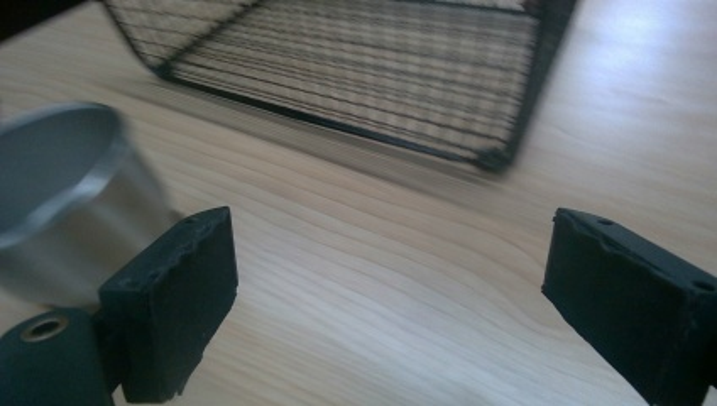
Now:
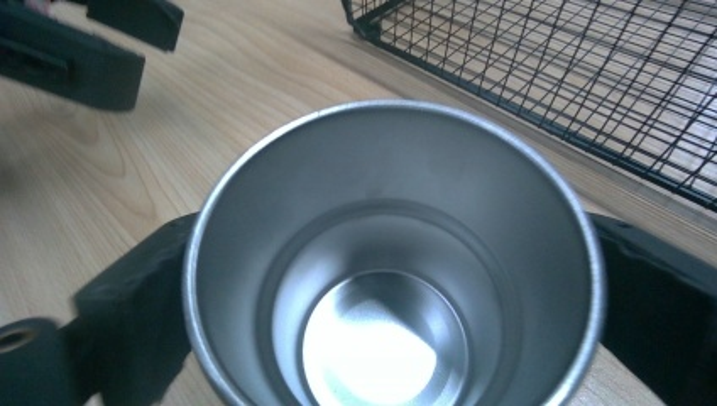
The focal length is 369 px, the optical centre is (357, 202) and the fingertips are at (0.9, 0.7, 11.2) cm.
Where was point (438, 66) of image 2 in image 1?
[237, 93]
